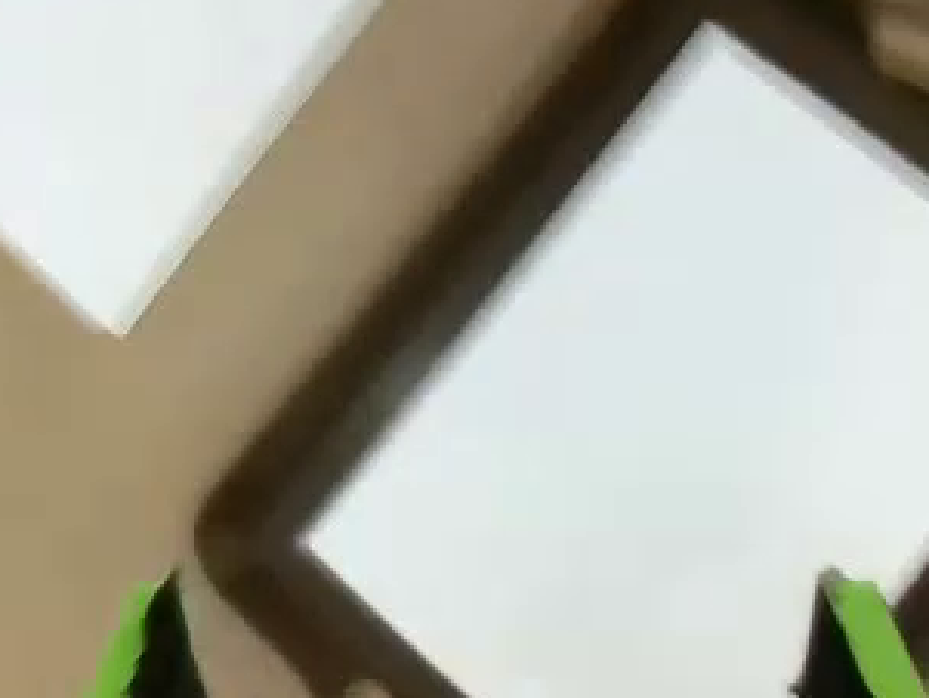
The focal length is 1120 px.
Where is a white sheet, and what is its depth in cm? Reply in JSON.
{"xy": [760, 359], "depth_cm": 47.1}
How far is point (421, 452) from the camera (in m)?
0.49
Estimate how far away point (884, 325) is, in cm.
46.5
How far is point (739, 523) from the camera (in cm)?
45.8
